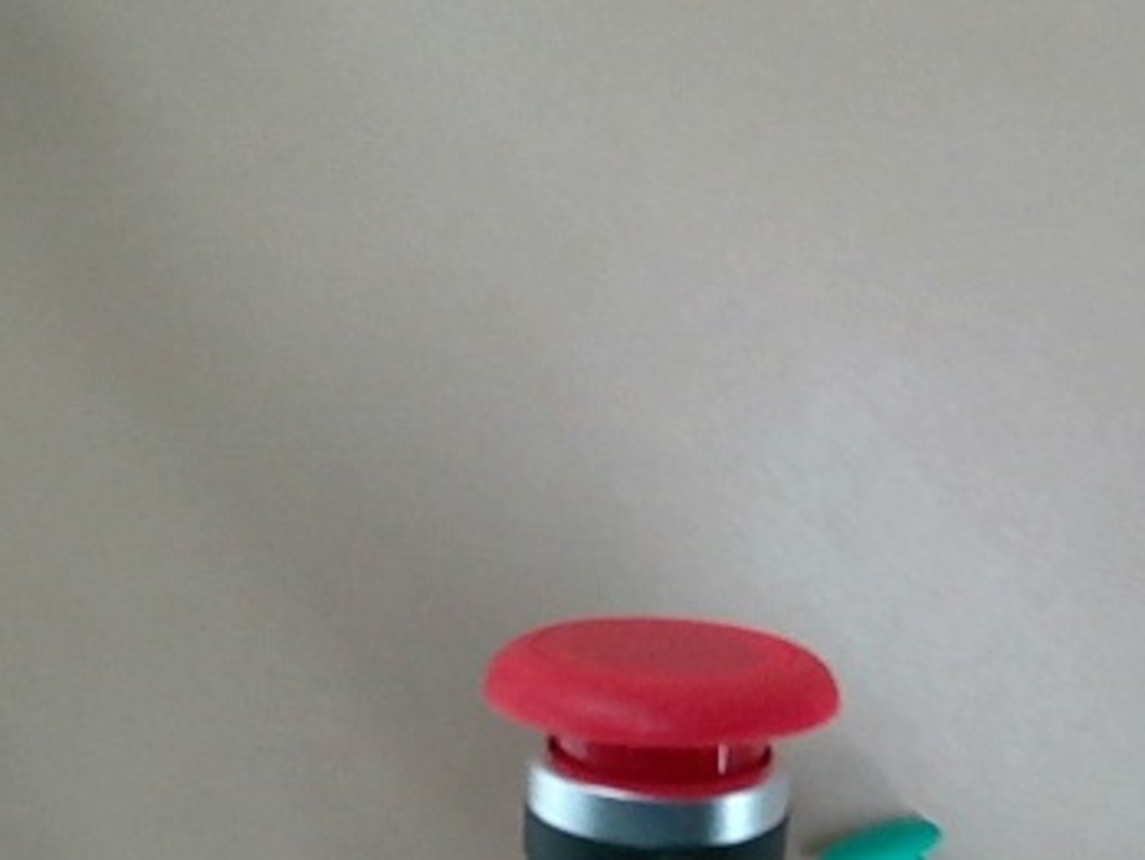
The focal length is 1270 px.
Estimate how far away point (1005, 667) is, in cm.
39.3
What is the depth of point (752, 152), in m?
0.398
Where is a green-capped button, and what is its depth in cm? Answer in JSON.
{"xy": [880, 855], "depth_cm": 36.2}
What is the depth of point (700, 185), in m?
0.398
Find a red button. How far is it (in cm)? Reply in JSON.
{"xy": [670, 707], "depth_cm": 13.0}
